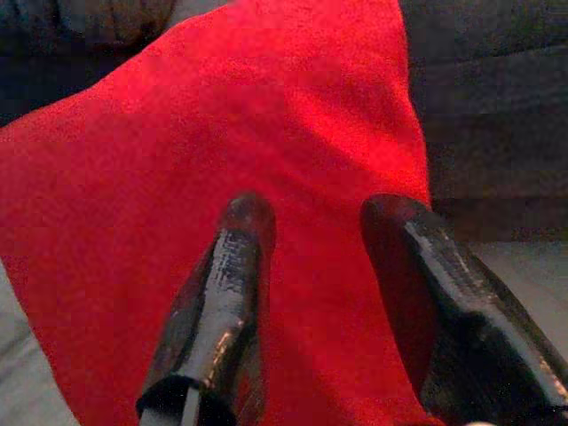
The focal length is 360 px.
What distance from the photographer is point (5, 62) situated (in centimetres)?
26.8

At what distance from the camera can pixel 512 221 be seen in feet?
1.026

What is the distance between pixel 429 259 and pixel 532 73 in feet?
0.751

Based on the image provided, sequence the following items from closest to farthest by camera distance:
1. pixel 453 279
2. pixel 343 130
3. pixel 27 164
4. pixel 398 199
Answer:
pixel 453 279
pixel 398 199
pixel 343 130
pixel 27 164

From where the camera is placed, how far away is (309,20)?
0.608 feet

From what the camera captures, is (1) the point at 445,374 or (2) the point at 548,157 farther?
(2) the point at 548,157

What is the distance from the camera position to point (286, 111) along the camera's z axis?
0.174 meters

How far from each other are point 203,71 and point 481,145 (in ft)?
0.666

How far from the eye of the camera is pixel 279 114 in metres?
0.174

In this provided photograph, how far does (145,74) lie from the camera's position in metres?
0.205

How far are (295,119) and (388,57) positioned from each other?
0.062 m

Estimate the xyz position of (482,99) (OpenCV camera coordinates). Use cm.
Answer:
(13.3, -7.2, 23.9)

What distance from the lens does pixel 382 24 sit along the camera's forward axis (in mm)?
189

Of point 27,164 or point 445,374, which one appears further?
point 27,164

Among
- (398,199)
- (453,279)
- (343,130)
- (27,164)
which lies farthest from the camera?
(27,164)

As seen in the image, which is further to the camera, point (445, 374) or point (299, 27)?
point (299, 27)

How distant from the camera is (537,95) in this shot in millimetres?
232

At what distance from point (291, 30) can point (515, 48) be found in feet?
0.478

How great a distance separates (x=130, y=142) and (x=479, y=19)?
0.729ft

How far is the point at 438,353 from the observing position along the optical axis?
0.062 metres

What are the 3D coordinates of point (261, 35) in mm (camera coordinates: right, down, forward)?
(-12, -89, 185)

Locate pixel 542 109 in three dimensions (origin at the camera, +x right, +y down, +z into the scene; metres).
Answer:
(0.173, -0.065, 0.237)

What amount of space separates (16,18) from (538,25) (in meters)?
0.331
